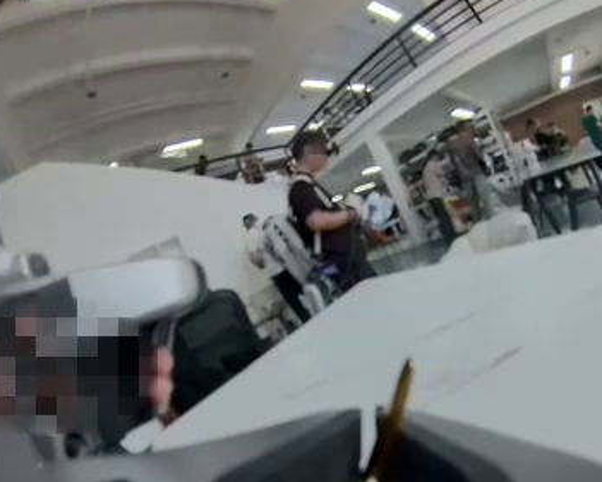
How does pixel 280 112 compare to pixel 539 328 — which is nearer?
pixel 539 328

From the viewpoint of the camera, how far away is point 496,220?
1691 millimetres

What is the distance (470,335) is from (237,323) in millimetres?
870

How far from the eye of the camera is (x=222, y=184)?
13.082ft

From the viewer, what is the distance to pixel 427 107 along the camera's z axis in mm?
3998

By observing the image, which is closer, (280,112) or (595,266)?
(595,266)

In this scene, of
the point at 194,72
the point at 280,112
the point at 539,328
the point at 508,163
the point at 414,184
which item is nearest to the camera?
the point at 539,328

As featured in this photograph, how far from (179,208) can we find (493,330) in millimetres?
3796

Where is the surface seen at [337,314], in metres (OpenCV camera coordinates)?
(0.085, 0.182, 0.616)

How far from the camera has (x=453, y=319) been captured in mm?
302

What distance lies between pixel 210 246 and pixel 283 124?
20.545ft

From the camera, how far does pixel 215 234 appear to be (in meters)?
3.625

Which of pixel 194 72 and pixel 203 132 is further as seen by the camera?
pixel 203 132

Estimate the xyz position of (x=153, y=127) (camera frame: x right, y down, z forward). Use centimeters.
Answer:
(-406.1, -309.8, 681.5)

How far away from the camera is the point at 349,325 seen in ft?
1.651

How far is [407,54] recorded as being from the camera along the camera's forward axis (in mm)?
3497

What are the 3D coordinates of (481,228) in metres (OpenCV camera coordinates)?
(1.490, -0.150, 1.840)

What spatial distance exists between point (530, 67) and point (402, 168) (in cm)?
308.4

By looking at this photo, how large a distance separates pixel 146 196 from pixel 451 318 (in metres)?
3.812

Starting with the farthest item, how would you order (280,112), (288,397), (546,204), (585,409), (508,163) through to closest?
(280,112) > (508,163) > (546,204) > (288,397) > (585,409)

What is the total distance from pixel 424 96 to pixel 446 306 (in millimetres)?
4215

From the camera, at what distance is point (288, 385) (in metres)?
0.386

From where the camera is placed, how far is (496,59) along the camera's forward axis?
8.630 feet
